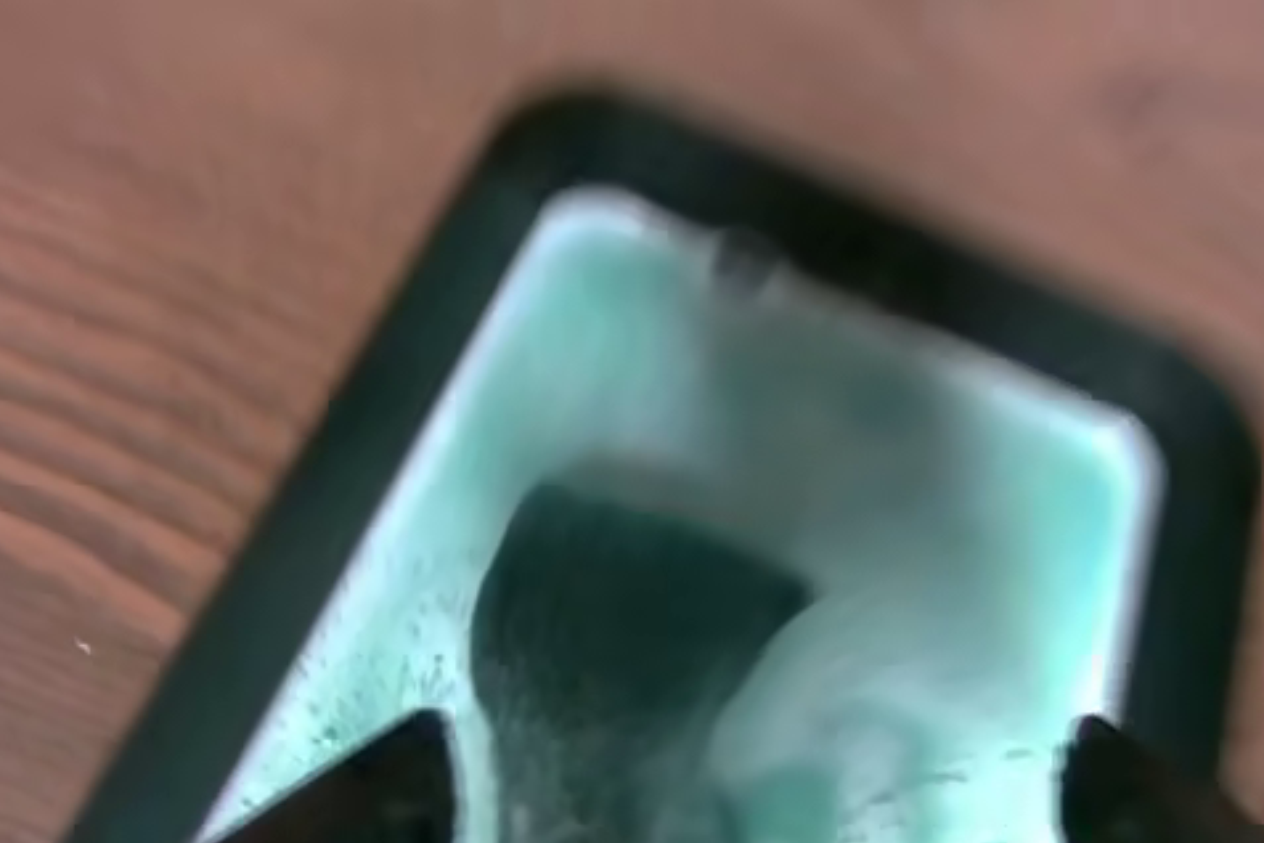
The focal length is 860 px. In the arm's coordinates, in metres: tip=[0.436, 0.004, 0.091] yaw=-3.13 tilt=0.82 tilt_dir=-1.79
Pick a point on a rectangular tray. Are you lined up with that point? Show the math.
Rectangular tray: pixel (1177, 481)
Spot straight below the gripper: (648, 756)
Gap right in the image ≈ 0.130 m
Gap up in the image ≈ 0.067 m
Image right, in the arm's axes = (cos(yaw), sin(yaw)) = (cos(-3.13), sin(-3.13)) = (-1.000, -0.012)
Image up, in the arm's axes = (-sin(yaw), cos(yaw)) = (0.012, -1.000)
Move = gap right · image right + gap up · image up = 0.130 · (-1.000, -0.012) + 0.067 · (0.012, -1.000) = (-0.129, -0.069) m
Target = tip + move = (0.436, 0.004) + (-0.129, -0.069) = (0.307, -0.065) m
Distance to move = √((-0.129)² + (-0.069)²) = 0.146 m
Lined up (within 0.02 m)? 0.146 ≥ 0.02, so no
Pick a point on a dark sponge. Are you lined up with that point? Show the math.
Dark sponge: pixel (608, 642)
Spot straight below the gripper: (648, 756)
Gap right in the image ≈ -0.011 m
Gap up in the image ≈ 0.024 m
Image right, in the arm's axes = (cos(yaw), sin(yaw)) = (cos(-3.13), sin(-3.13)) = (-1.000, -0.012)
Image up, in the arm's axes = (-sin(yaw), cos(yaw)) = (0.012, -1.000)
Move = gap right · image right + gap up · image up = -0.011 · (-1.000, -0.012) + 0.024 · (0.012, -1.000) = (0.011, -0.024) m
Target = tip + move = (0.436, 0.004) + (0.011, -0.024) = (0.447, -0.020) m
Distance to move = √(0.011² + (-0.024)²) = 0.026 m
Lined up (within 0.02 m)? 0.026 ≥ 0.02, so no
